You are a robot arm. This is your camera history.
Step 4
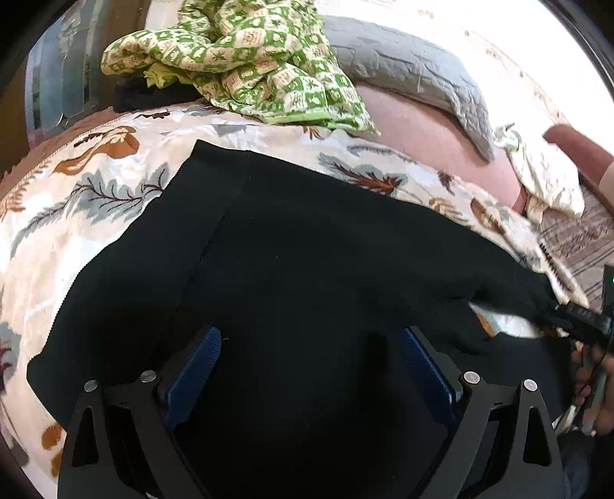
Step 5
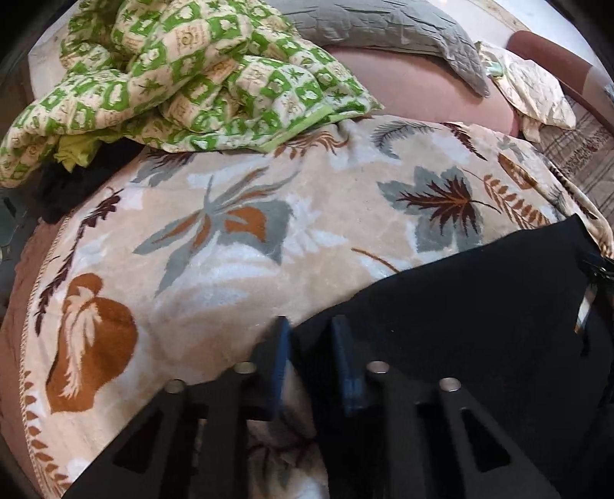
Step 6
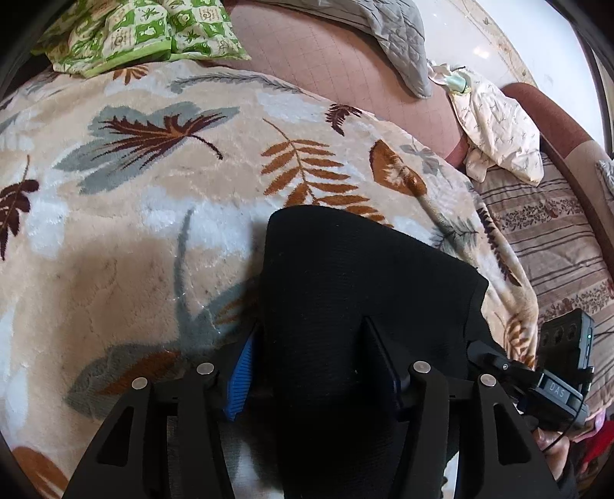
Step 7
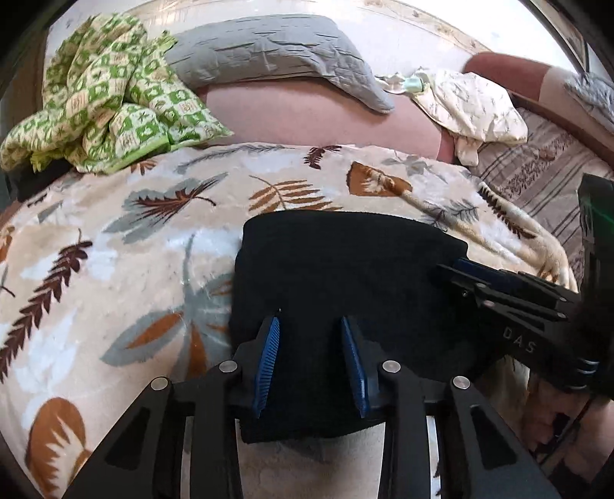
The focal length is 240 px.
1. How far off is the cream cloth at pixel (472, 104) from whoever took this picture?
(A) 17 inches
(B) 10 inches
(A)
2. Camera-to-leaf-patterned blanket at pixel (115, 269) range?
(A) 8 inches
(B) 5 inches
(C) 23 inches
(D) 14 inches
(B)
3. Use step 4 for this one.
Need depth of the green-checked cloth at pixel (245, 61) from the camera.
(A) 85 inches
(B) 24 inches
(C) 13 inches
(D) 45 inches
(C)
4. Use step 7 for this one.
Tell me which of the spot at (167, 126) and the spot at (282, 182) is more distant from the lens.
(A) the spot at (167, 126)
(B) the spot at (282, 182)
(A)
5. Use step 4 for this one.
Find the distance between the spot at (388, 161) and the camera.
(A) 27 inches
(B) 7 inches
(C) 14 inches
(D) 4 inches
(C)
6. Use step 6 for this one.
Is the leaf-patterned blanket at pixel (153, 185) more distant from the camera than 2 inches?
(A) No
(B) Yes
(B)
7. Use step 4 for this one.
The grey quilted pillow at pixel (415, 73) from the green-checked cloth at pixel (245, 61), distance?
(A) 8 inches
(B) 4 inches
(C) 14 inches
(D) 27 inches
(C)
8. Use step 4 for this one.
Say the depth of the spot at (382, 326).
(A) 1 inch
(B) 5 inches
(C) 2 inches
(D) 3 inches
(B)
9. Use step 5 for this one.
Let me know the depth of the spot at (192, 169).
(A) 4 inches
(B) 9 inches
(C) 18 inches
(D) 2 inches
(B)
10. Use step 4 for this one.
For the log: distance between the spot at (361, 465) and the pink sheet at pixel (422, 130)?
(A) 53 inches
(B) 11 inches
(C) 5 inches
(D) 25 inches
(D)
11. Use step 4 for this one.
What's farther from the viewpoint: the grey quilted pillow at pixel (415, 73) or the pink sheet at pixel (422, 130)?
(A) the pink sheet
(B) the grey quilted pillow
(A)
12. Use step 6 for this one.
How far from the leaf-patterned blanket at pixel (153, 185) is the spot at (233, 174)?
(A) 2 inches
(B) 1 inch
(A)
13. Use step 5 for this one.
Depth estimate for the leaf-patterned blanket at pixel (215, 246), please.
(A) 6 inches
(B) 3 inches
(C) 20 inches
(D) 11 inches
(A)
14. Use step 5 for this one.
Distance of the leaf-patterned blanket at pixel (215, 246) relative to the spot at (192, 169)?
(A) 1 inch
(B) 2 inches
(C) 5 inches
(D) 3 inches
(C)
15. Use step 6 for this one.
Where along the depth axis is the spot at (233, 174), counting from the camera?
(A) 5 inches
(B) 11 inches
(A)
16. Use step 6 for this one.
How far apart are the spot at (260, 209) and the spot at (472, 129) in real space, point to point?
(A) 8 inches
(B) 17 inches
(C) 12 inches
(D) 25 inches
(D)
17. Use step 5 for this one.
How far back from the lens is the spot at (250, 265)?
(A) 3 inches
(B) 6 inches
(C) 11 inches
(B)
